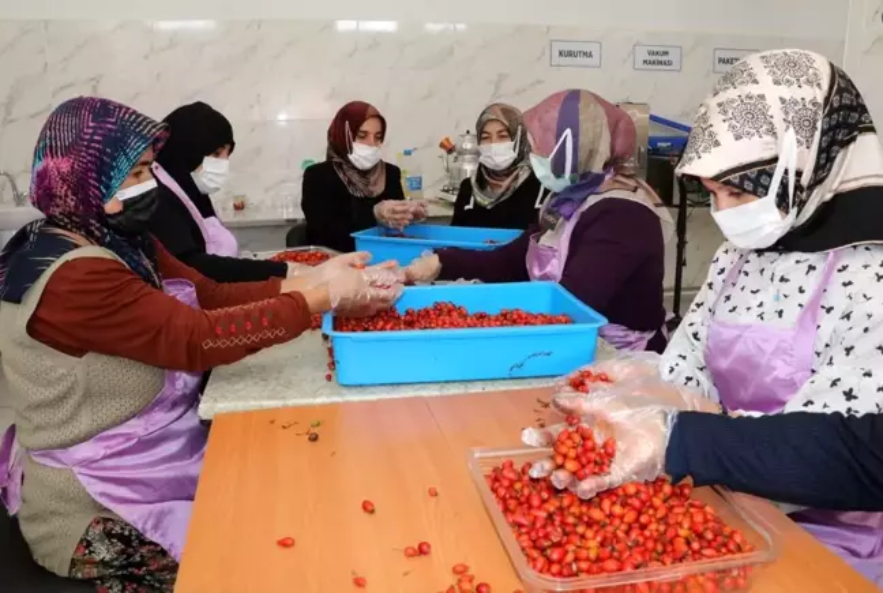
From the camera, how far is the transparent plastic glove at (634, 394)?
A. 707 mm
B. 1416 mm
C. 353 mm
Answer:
B. 1416 mm
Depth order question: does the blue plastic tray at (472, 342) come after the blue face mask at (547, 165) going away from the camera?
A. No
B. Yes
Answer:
A. No
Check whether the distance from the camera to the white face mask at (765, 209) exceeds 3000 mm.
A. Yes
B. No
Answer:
B. No
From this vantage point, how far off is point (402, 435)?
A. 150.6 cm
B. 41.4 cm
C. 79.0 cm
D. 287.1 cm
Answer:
A. 150.6 cm
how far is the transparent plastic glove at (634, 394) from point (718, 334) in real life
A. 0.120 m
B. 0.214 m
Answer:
B. 0.214 m
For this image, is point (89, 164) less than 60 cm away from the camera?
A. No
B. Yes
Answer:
A. No
